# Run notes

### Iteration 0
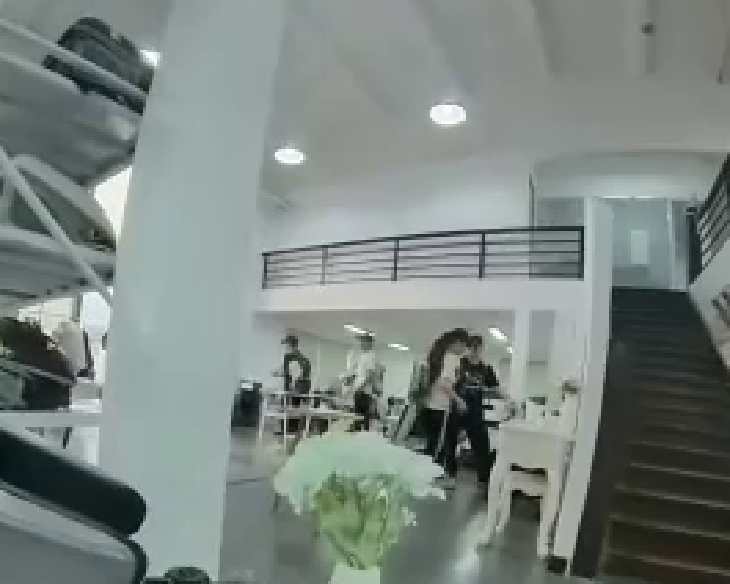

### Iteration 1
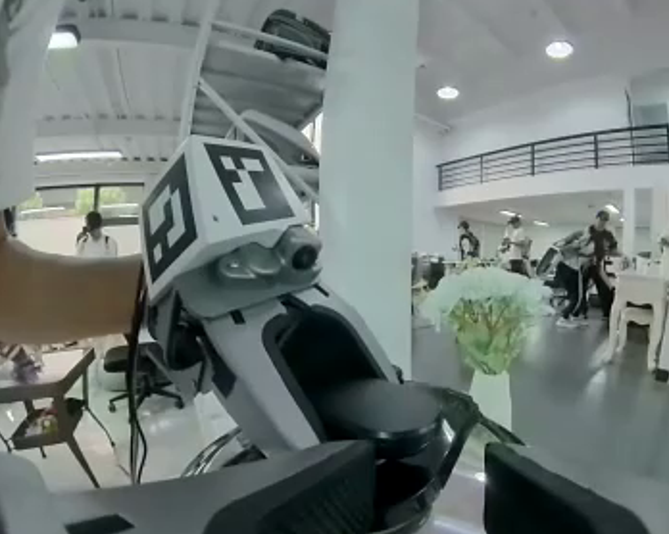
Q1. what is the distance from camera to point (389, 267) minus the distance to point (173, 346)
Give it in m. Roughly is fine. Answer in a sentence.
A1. Depth-wise, point (389, 267) exceeds point (173, 346) by 0.8 meters.

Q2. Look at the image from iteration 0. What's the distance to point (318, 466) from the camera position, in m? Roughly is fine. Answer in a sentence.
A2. Point (318, 466) appears at a camera distance of 0.4 meters.

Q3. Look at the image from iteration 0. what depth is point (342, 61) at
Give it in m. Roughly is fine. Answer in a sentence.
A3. From where the picture was taken, point (342, 61) is about 6.5 meters away.

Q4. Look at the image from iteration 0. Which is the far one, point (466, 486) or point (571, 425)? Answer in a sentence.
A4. From the camera's viewpoint, the farther of point (466, 486) and point (571, 425) is point (466, 486).

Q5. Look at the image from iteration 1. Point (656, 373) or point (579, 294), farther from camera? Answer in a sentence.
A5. From the camera's viewpoint, the farther of point (656, 373) and point (579, 294) is point (579, 294).

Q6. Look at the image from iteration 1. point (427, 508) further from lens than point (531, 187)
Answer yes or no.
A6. no

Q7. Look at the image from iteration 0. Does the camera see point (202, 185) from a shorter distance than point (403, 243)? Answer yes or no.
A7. yes

